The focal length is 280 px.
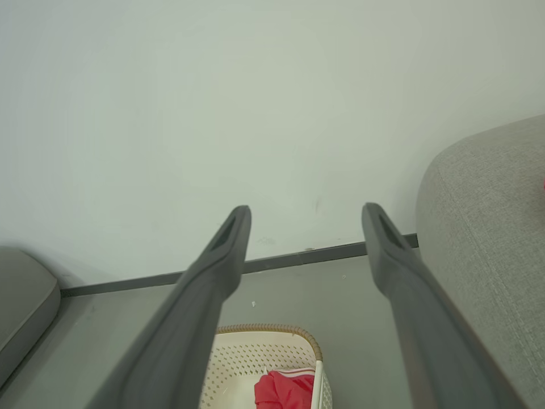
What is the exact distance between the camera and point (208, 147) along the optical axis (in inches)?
24.43

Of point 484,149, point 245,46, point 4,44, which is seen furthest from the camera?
point 4,44

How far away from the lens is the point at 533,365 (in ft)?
0.565

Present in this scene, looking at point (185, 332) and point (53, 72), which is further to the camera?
point (53, 72)

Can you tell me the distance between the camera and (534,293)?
193 mm

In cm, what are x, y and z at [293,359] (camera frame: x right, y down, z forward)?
(4.0, 28.6, 51.5)

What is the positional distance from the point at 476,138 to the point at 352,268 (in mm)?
439

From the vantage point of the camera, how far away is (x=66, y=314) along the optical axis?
1061 mm

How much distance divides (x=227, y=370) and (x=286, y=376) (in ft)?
0.539

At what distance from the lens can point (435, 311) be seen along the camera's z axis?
6.4cm

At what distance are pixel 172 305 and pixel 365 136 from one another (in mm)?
530

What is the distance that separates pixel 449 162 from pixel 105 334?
3.386ft

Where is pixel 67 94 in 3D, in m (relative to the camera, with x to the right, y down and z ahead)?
(-0.433, -0.235, 0.610)

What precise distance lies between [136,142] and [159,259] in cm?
40.8

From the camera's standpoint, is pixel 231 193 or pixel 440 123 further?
pixel 231 193

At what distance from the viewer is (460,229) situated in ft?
0.951

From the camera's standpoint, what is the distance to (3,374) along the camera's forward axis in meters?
0.810

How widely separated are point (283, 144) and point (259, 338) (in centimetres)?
37.9

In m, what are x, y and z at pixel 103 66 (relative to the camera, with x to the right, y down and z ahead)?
(-0.327, -0.268, 0.557)

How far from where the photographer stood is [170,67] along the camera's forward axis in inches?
20.95

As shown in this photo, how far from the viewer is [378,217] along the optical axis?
0.097 metres

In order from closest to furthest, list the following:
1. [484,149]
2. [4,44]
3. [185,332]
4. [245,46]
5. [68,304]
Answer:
[185,332] → [484,149] → [245,46] → [4,44] → [68,304]
